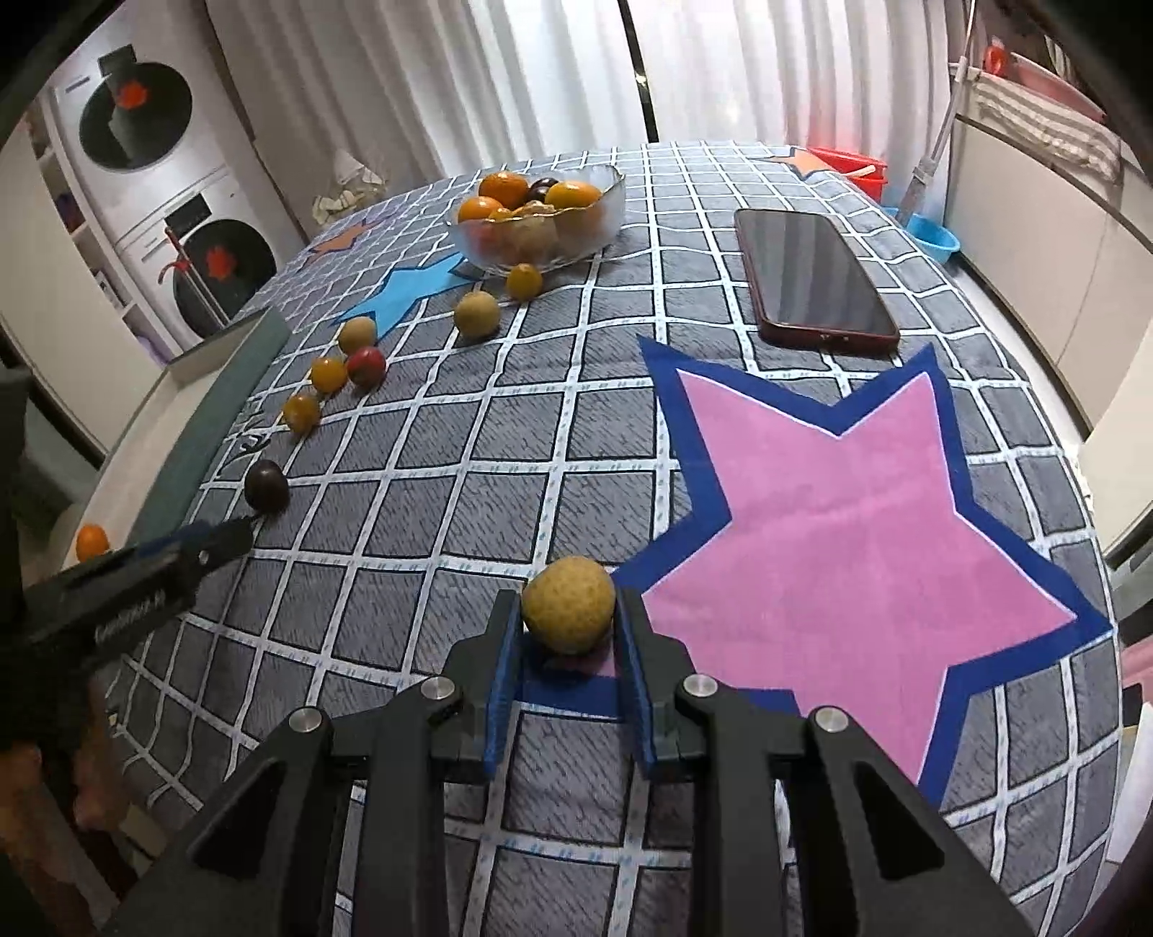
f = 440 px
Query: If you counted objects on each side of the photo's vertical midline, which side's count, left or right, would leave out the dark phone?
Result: Left
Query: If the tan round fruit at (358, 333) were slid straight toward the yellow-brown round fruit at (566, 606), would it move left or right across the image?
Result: Right
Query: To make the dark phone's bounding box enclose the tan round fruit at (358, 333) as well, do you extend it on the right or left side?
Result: Left
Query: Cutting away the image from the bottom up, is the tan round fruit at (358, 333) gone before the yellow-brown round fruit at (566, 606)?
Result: No
